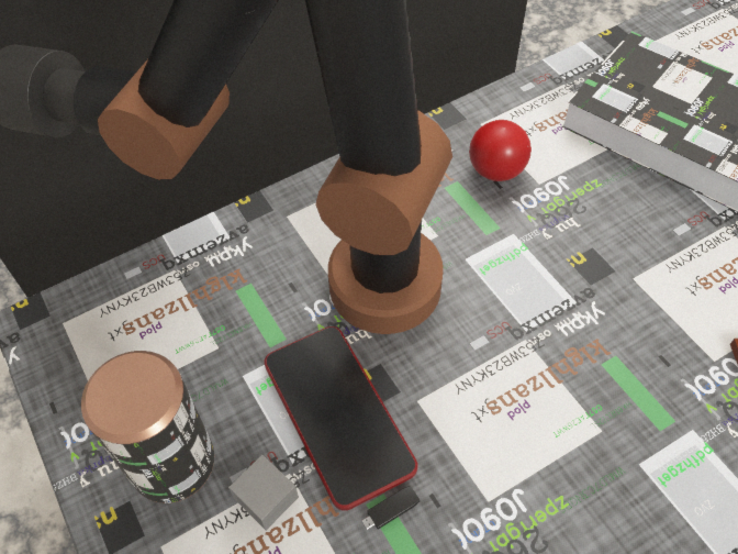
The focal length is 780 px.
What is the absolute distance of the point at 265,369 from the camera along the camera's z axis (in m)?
0.640

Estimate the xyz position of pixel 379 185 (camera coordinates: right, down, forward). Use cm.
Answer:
(0.7, -6.1, 51.8)

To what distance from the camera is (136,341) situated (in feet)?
2.156

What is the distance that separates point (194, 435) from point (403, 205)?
213 millimetres

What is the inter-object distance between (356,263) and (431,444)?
0.501ft

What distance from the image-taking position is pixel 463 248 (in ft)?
2.317

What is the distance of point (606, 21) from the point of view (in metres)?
2.171

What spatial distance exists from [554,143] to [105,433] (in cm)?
50.9

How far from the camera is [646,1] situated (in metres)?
2.214

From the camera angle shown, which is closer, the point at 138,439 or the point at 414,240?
the point at 138,439

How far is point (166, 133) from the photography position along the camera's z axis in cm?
58.2

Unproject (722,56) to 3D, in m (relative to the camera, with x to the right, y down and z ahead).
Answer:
(0.371, -0.232, 0.842)

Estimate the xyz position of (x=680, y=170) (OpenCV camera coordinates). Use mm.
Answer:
(287, -98, 735)

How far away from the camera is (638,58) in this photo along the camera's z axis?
0.793m

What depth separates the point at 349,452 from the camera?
0.591 metres

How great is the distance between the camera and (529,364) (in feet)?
2.099

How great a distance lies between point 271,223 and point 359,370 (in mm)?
179

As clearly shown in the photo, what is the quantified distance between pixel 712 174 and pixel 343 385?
1.260ft

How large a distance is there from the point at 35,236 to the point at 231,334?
51.2cm
